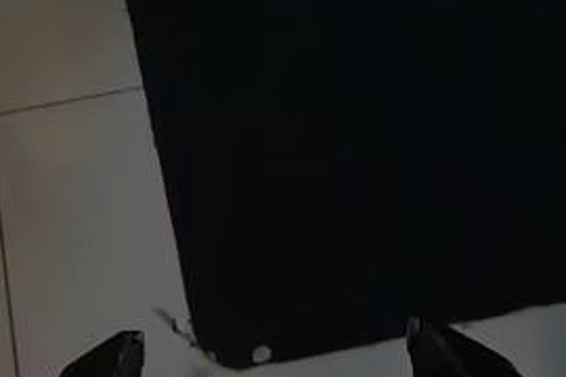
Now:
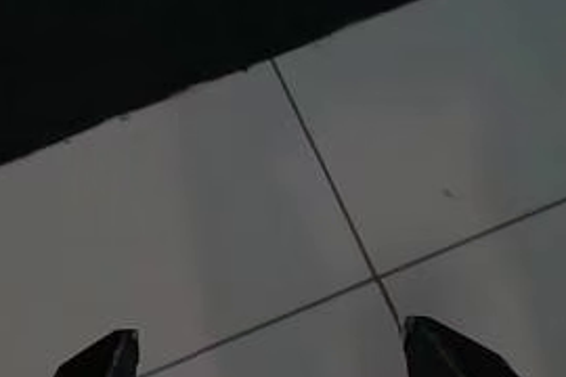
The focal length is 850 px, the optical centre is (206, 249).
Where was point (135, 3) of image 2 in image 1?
[478, 226]
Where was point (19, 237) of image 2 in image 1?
out of view
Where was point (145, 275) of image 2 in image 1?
out of view
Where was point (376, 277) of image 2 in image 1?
out of view
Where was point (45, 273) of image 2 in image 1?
out of view
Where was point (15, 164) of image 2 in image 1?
[363, 351]
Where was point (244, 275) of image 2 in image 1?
out of view
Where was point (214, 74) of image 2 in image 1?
[550, 302]
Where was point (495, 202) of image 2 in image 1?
out of view
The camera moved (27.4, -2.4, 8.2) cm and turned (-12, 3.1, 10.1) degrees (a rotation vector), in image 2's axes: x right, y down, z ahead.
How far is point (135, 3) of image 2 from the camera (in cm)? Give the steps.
Same point in image 1: (478, 226)
Lens distortion: small
Corrected for the turn = (478, 226) rotated by (12, -3.1, -10.1) degrees = (412, 2)
Parallax in x = 412 - 135 = 277 px
Pixels from centre = 412 - 206 = 206 px
Depth = (focal length · move right - pixels from centre · move ahead) / parallax = (850 · 27.4 - 206 · 8.2) / 277 = (23290 - 1689.2) / 277 = 21600.8 / 277 = 78.0 cm
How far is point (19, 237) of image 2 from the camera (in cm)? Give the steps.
Same point in image 1: out of view, so can't triangulate
Estimated depth ≈ 72.6 cm
